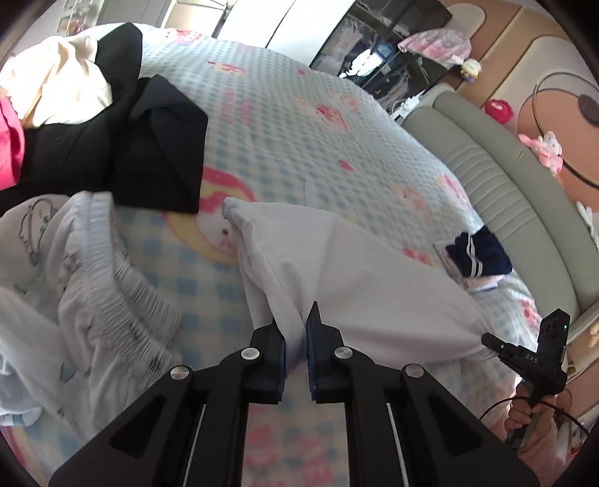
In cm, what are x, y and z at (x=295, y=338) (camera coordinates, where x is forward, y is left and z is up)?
(10.1, -0.1, -4.1)

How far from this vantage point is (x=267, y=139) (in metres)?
0.36

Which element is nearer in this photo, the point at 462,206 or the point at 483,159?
the point at 462,206

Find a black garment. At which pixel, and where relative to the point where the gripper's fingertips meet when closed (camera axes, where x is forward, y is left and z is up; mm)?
[150,142], offset (40, 134, 134)

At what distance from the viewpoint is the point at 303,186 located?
0.32 m

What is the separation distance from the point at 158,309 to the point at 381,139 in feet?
2.80

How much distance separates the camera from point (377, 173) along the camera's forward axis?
53.3 cm

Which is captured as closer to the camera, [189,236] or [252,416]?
[252,416]

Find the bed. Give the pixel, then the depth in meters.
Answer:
(285, 124), 0.439 meters

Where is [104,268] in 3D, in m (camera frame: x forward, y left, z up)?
(0.091, 0.099, -0.010)

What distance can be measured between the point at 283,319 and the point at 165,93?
24.7cm

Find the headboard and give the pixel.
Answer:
[498,180]

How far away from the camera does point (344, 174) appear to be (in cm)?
41.9

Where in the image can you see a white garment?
(337, 262)

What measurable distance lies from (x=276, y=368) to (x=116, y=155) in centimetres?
21.3

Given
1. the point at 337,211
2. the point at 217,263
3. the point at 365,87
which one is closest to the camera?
the point at 217,263

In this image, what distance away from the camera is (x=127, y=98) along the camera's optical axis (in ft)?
0.49

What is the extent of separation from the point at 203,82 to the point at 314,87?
49.9 cm

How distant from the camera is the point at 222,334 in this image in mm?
149

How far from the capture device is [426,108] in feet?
3.60

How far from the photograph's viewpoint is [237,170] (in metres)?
0.27
